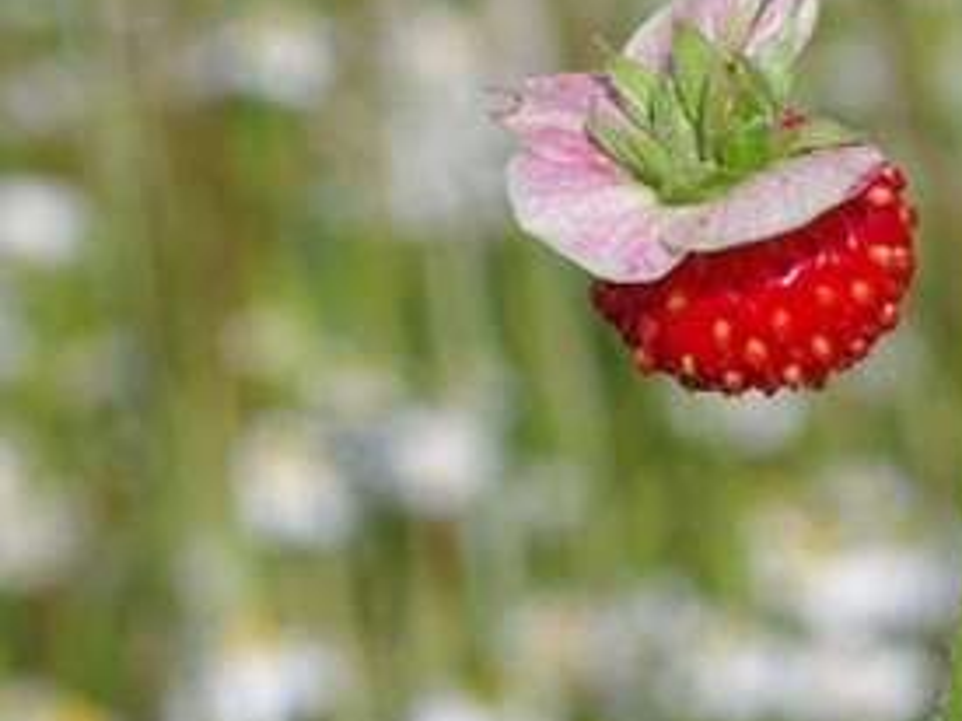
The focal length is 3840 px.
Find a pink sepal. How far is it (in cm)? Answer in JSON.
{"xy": [624, 204], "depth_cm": 14.3}
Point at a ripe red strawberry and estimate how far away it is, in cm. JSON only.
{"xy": [774, 299], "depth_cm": 14.8}
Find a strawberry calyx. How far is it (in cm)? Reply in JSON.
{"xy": [704, 117], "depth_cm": 14.1}
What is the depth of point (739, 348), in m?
0.15
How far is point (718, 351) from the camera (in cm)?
14.8
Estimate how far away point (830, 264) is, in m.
0.15
